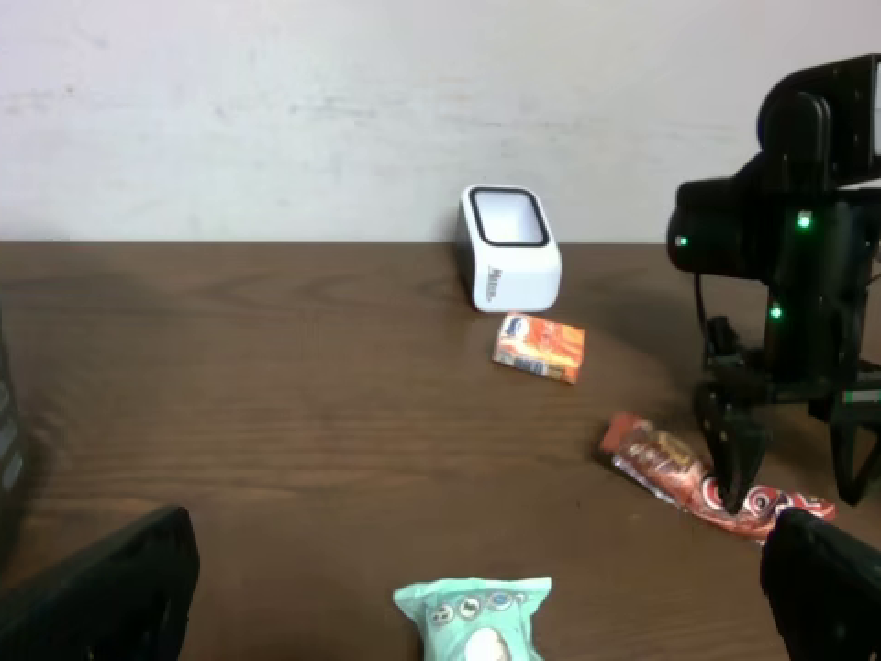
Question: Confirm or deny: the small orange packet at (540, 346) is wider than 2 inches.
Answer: Yep.

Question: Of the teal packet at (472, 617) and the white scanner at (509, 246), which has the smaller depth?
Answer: The teal packet.

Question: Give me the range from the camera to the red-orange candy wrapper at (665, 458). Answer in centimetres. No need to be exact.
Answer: Approx. 41 centimetres.

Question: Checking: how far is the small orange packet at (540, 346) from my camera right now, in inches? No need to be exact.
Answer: Approx. 20 inches.

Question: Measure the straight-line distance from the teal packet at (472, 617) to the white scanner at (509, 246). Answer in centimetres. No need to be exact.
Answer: Approx. 35 centimetres.

